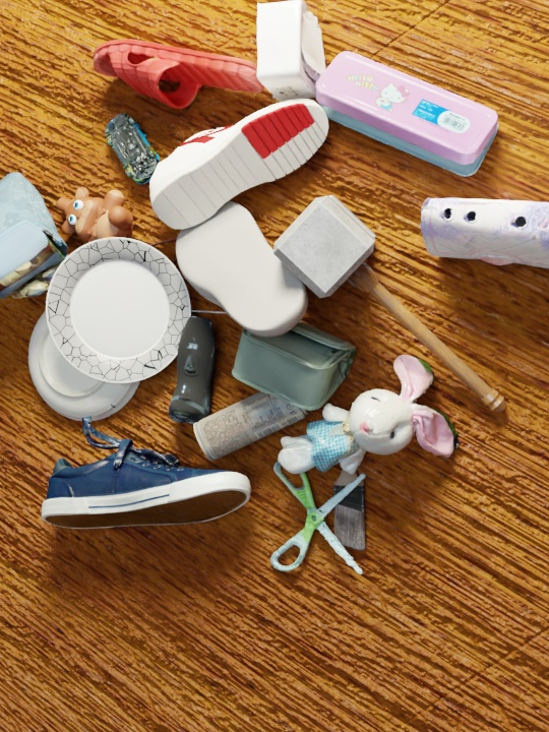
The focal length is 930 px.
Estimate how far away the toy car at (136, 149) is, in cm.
124.5
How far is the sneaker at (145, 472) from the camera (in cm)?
120.7
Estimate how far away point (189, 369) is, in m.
1.159
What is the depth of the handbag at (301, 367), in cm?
111.8
